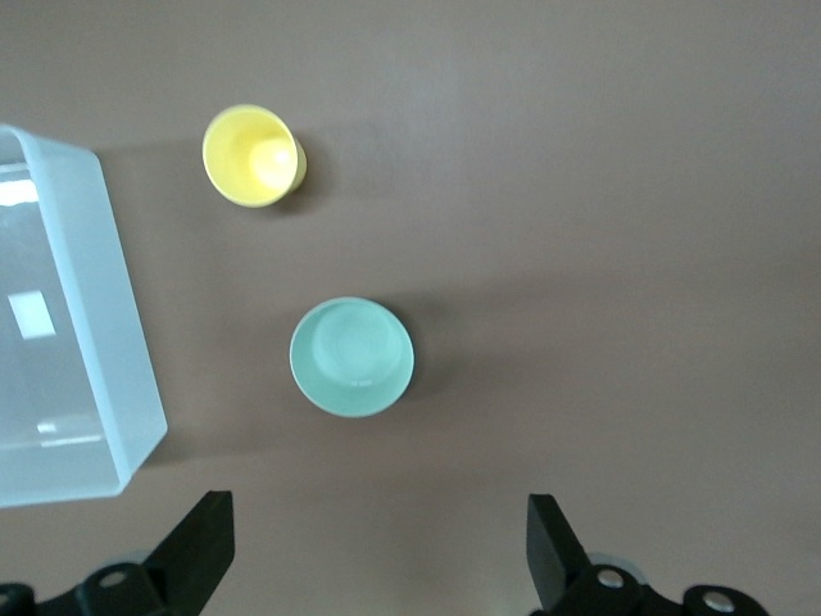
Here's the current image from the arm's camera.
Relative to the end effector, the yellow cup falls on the left.
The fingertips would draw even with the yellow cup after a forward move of 0.321 metres.
